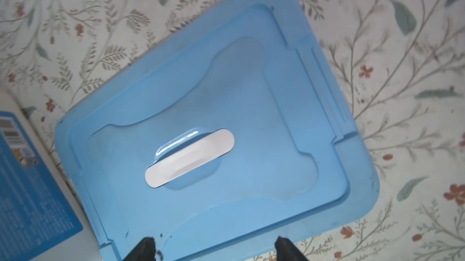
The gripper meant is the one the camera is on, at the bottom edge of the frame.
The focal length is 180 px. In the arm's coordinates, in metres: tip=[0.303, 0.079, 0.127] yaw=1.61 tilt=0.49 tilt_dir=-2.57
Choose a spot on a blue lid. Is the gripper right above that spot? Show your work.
Blue lid: pixel (240, 74)
Spot straight below the gripper: (238, 191)
Offset right in the image ≈ 0.002 m
Offset up in the image ≈ 0.116 m
Image right, in the arm's axes = (cos(yaw), sin(yaw)) = (cos(1.61), sin(1.61)) = (-0.039, 0.999)
Image up, in the arm's axes = (-sin(yaw), cos(yaw)) = (-0.999, -0.039)
Move = offset right × image right + offset up × image up = 0.002 × (-0.039, 0.999) + 0.116 × (-0.999, -0.039) = (-0.116, -0.003) m
Goal = tip + move = (0.303, 0.079) + (-0.116, -0.003) = (0.187, 0.076) m
Length of the move = √((-0.116)² + (-0.003)²) = 0.116 m
Lined up (within 0.02 m)? 0.116 ≥ 0.02, so no
